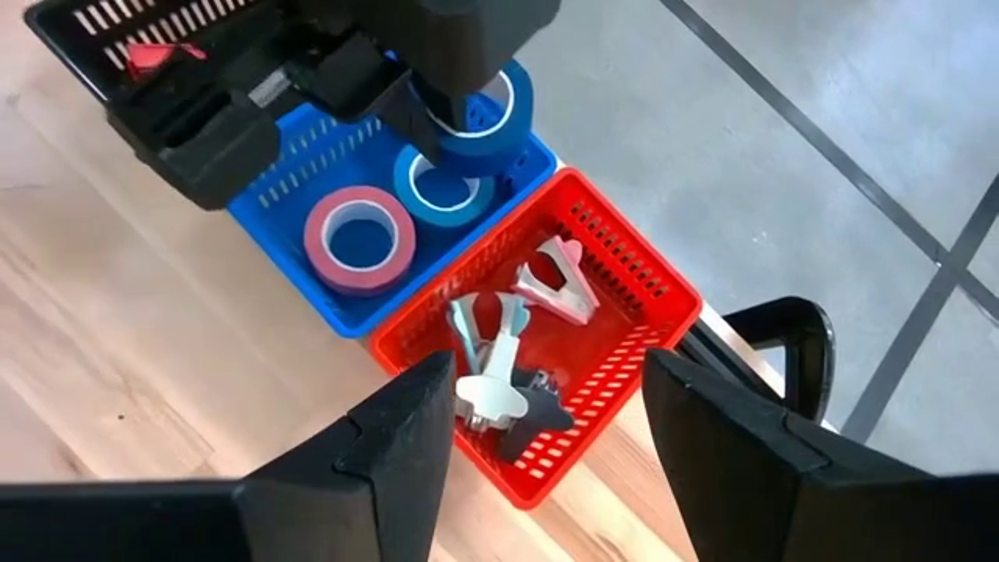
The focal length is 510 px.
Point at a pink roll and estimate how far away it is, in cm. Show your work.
Pixel: (355, 203)
Opposite edges: (305, 240), (414, 240)
Size in pixels = 414 − 305 = 109 px
Real size ≈ 5.9 cm
Depth = focal length × real size / size in pixels = 510 × 5.9 / 109 = 27.6 cm
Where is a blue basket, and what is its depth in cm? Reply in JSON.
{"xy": [337, 155], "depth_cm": 30.9}
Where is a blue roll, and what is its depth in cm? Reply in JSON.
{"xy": [448, 217], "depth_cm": 29.5}
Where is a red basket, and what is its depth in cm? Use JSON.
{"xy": [590, 353], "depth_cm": 31.5}
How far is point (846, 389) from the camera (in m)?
1.286
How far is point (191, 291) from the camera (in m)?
0.279
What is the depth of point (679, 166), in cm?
137.8
